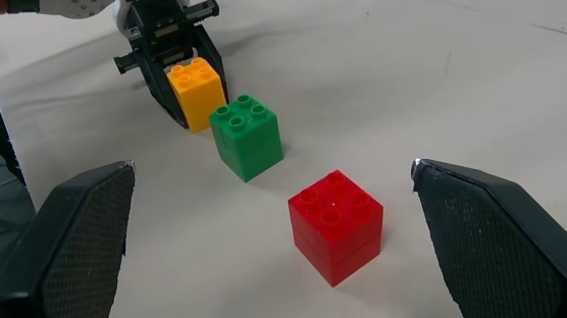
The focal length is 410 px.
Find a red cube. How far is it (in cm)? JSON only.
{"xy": [336, 225], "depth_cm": 16.8}
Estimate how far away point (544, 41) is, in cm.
28.6
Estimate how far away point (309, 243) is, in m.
0.18
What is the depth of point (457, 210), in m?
0.08
